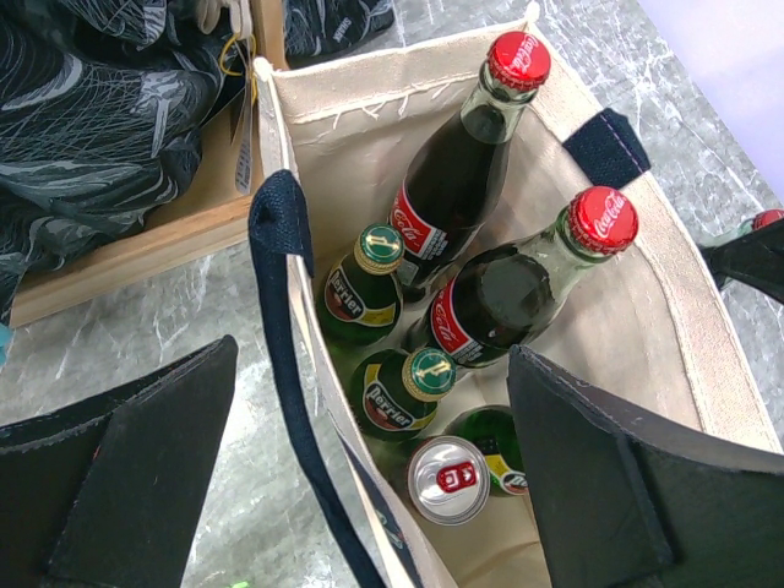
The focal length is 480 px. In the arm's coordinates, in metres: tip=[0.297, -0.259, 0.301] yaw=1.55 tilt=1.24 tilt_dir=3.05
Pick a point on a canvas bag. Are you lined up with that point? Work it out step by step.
Canvas bag: pixel (347, 123)
Going straight down, the gripper lands at: (319, 430)
Offset right in the picture ≈ -0.007 m (as if seen from straight overhead; perspective puts the point's pixel right of the landing spot)
Offset up in the picture ≈ 0.136 m
Picture right, in the arm's axes = (cos(yaw), sin(yaw)) = (cos(1.55), sin(1.55)) = (0.021, 1.000)
Picture up, in the arm's axes = (-sin(yaw), cos(yaw)) = (-1.000, 0.021)
Move = offset right × picture right + offset up × picture up = -0.007 × (0.021, 1.000) + 0.136 × (-1.000, 0.021) = (-0.136, -0.004) m
Target = tip + move = (0.297, -0.259) + (-0.136, -0.004) = (0.161, -0.263) m
Length of the move = √((-0.136)² + (-0.004)²) = 0.136 m
Lined up (within 0.02 m)? 0.136 ≥ 0.02, so no
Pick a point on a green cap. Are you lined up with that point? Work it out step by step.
Green cap: pixel (429, 368)
Going straight down, the gripper lands at: (319, 430)
Offset right in the picture ≈ 0.046 m
Offset up in the picture ≈ 0.018 m
Picture right, in the arm's axes = (cos(yaw), sin(yaw)) = (cos(1.55), sin(1.55)) = (0.021, 1.000)
Picture up, in the arm's axes = (-sin(yaw), cos(yaw)) = (-1.000, 0.021)
Move = offset right × picture right + offset up × picture up = 0.046 × (0.021, 1.000) + 0.018 × (-1.000, 0.021) = (-0.017, 0.046) m
Target = tip + move = (0.297, -0.259) + (-0.017, 0.046) = (0.280, -0.213) m
Length of the move = √((-0.017)² + 0.046²) = 0.049 m
Lined up (within 0.02 m)? 0.049 ≥ 0.02, so no
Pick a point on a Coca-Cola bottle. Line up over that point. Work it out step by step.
Coca-Cola bottle: pixel (450, 190)
Going straight down, the gripper lands at: (319, 430)
Offset right in the picture ≈ 0.056 m
Offset up in the picture ≈ 0.118 m
Picture right, in the arm's axes = (cos(yaw), sin(yaw)) = (cos(1.55), sin(1.55)) = (0.021, 1.000)
Picture up, in the arm's axes = (-sin(yaw), cos(yaw)) = (-1.000, 0.021)
Move = offset right × picture right + offset up × picture up = 0.056 × (0.021, 1.000) + 0.118 × (-1.000, 0.021) = (-0.117, 0.058) m
Target = tip + move = (0.297, -0.259) + (-0.117, 0.058) = (0.180, -0.201) m
Length of the move = √((-0.117)² + 0.058²) = 0.131 m
Lined up already (within 0.02 m)? 0.131 ≥ 0.02, so no
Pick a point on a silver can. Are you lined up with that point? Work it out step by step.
Silver can: pixel (447, 478)
Going straight down, the gripper lands at: (319, 430)
Offset right in the picture ≈ 0.072 m
Offset up in the picture ≈ -0.037 m
Picture right, in the arm's axes = (cos(yaw), sin(yaw)) = (cos(1.55), sin(1.55)) = (0.021, 1.000)
Picture up, in the arm's axes = (-sin(yaw), cos(yaw)) = (-1.000, 0.021)
Move = offset right × picture right + offset up × picture up = 0.072 × (0.021, 1.000) + (-0.037) × (-1.000, 0.021) = (0.039, 0.071) m
Target = tip + move = (0.297, -0.259) + (0.039, 0.071) = (0.336, -0.188) m
Length of the move = √(0.039² + 0.071²) = 0.081 m
Lined up (within 0.02 m)? 0.081 ≥ 0.02, so no
